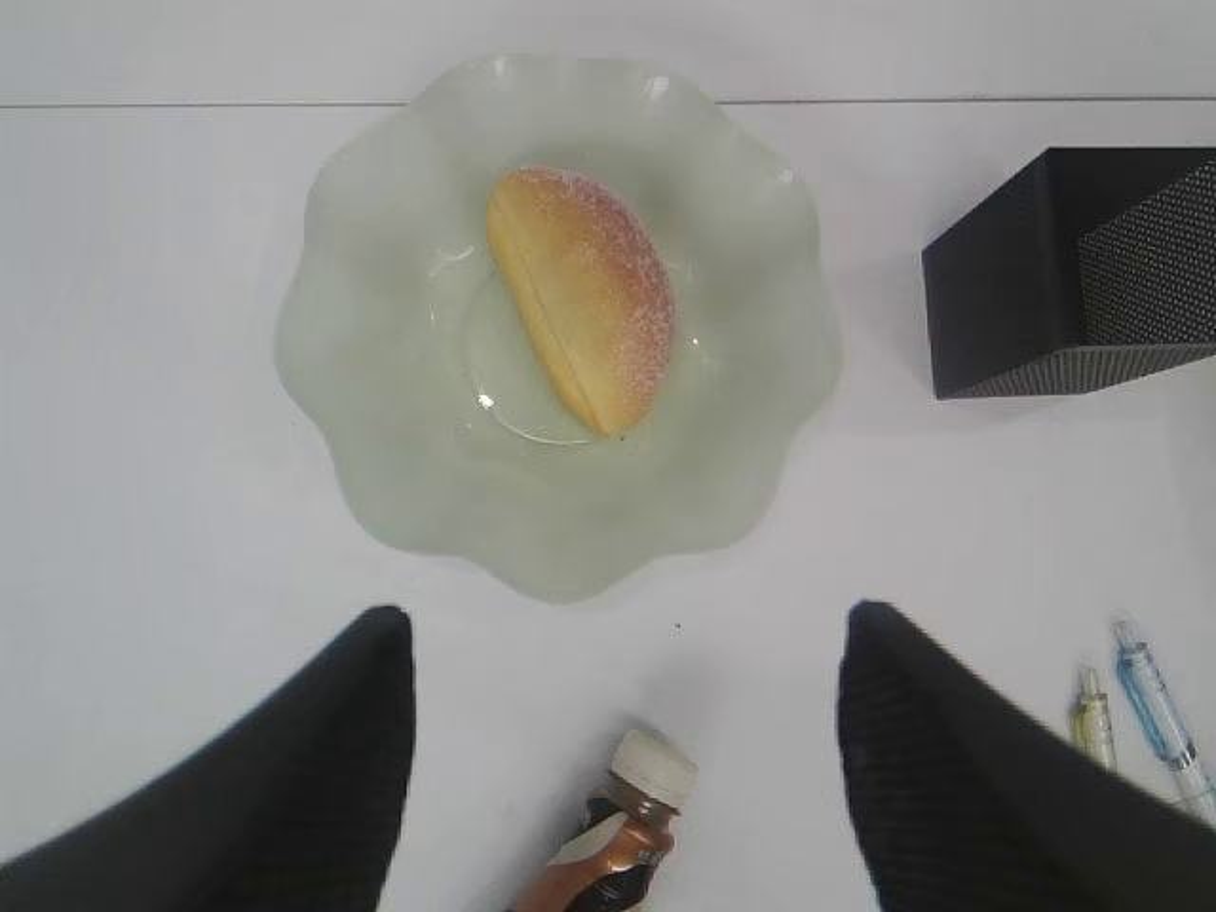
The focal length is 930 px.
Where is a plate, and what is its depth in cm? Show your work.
Pixel: (407, 360)
Endpoints: (306, 227), (814, 411)
Apparent size = sqrt((814 - 306)^2 + (411 - 227)^2) = 540 px
True size: about 21.2 cm
Depth = focal length * true size / apparent size = 930 * 21.2 / 540 = 36.5 cm
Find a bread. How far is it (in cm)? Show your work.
Pixel: (584, 274)
Endpoints: (539, 169), (644, 414)
Apparent size = sqrt((644 - 539)^2 + (414 - 169)^2) = 267 px
True size: about 10.8 cm
Depth = focal length * true size / apparent size = 930 * 10.8 / 267 = 37.6 cm
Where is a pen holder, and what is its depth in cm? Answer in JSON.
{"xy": [1129, 304], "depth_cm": 39.3}
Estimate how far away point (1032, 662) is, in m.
0.413
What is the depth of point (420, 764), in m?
0.390
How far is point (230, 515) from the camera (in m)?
0.401
